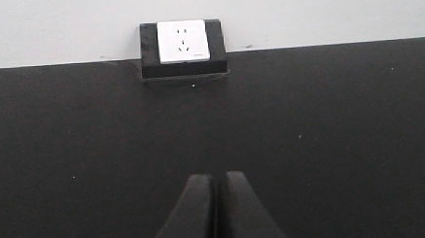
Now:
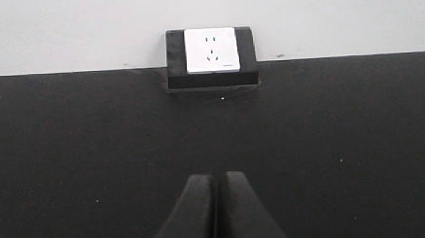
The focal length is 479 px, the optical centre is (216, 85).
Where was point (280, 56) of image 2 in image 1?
[248, 47]
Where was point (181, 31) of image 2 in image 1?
[154, 24]
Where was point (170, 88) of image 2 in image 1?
[144, 78]
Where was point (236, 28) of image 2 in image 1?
[206, 20]
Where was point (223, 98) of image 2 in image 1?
[193, 86]
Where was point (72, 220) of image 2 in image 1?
[52, 195]
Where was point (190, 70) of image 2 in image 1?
[162, 60]
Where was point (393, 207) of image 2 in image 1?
[345, 175]
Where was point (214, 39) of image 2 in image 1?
[185, 31]
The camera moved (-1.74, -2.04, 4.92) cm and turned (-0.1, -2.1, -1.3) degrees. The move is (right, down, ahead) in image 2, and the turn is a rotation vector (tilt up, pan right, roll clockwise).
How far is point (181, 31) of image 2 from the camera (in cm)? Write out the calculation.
Same point in image 1: (154, 24)
Lens distortion: small
Without the rotation = (154, 24) rotated by (0.1, 2.1, 1.3) degrees = (173, 22)
Disparity in y = 22 − 31 = -9 px, too small to triangulate
Estimated depth ≈ 80.9 cm
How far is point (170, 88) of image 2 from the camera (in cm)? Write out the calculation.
Same point in image 1: (144, 78)
Lens distortion: small
Without the rotation = (144, 78) rotated by (0.1, 2.1, 1.3) degrees = (162, 76)
Disparity in y = 76 − 88 = -12 px
Pixels from centre = 76 − 85 = -9 px
Depth = (focal length × move down − pixels from centre × move ahead) ÷ disparity = (479 × (-2.04) − (-9) × 4.92) ÷ (-12) = (-977.16 − (-44.28)) ÷ (-12) = -932.88 ÷ (-12) = 77.7 cm
